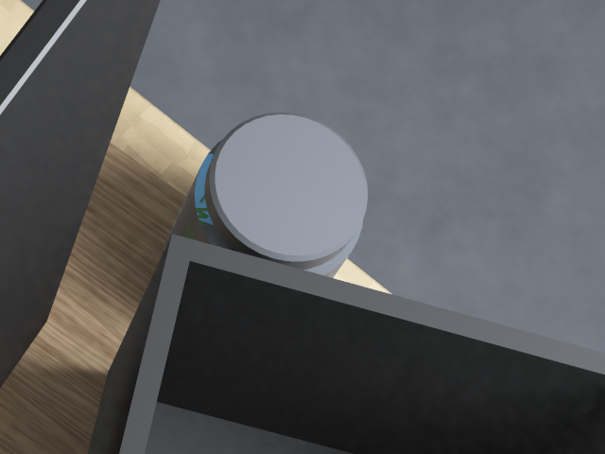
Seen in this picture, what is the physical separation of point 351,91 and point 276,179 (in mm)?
1005

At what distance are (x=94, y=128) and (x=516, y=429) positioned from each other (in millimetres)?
337

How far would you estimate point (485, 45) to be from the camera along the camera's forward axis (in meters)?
1.92

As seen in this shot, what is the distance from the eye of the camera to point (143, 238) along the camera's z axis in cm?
96.5

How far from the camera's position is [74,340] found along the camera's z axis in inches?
36.88

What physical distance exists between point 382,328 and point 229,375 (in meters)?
0.10

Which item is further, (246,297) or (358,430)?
(358,430)

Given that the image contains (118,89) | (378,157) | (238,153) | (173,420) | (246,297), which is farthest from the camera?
(378,157)

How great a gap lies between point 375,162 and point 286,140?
970 mm

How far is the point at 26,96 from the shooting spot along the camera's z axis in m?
0.46

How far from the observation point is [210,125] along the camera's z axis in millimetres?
1819

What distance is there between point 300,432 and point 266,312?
0.14 metres

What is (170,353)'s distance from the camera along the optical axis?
87.3 centimetres

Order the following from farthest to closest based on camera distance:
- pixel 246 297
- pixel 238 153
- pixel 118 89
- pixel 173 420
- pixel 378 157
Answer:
1. pixel 378 157
2. pixel 173 420
3. pixel 238 153
4. pixel 246 297
5. pixel 118 89

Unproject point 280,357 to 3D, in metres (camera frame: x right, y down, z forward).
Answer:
(-0.009, 0.055, 0.852)

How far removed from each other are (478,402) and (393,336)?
0.223ft

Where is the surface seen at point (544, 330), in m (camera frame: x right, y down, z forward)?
(0.218, 0.094, 1.819)

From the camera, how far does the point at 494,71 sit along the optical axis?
75.30 inches

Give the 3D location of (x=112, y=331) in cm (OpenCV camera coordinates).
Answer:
(-8.9, 4.9, 94.3)

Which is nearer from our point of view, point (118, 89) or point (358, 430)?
point (118, 89)

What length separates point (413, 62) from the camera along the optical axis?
1.90 metres

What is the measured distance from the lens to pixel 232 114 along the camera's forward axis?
1.83 m
